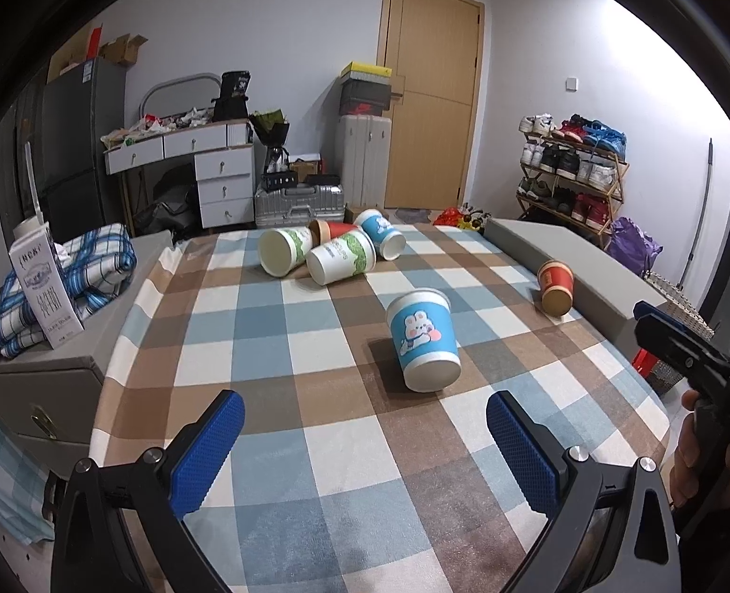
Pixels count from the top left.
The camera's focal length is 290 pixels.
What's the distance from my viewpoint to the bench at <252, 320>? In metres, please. 0.334
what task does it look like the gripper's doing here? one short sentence It seems to be picking up or sorting paper cups on a checked surface.
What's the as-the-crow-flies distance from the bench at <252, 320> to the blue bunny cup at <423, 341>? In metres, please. 0.207
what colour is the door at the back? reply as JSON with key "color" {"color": "light brown"}
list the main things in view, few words cups, checked cloth, shoe rack, door, drawers, silver case, plaid fabric
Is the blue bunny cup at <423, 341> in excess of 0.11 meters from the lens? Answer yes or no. Yes
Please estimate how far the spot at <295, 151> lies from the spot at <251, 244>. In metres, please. 1.682
